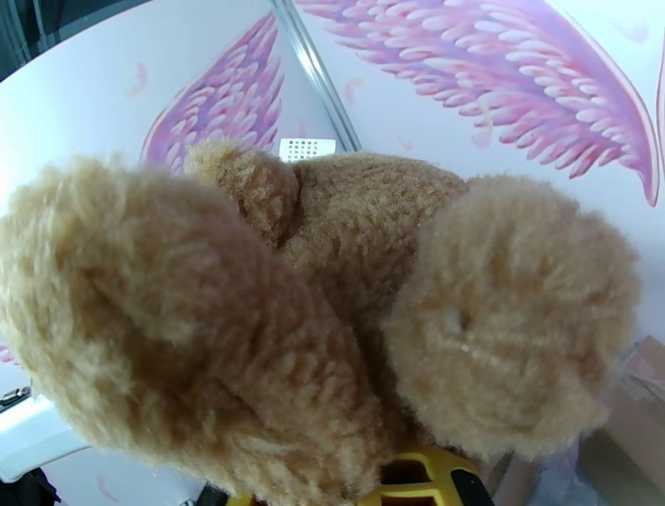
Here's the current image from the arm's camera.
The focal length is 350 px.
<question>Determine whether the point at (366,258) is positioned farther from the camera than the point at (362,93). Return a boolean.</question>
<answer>False</answer>
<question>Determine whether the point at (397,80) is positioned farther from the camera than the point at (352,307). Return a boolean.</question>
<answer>True</answer>
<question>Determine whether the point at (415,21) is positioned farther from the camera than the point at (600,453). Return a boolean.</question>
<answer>True</answer>
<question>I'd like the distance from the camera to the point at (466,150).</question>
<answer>56.4 cm.</answer>
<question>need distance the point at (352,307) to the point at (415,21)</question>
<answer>58.5 cm.</answer>
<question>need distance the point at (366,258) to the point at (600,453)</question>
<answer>39.7 cm.</answer>
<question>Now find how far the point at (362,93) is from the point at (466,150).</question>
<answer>24.8 cm.</answer>
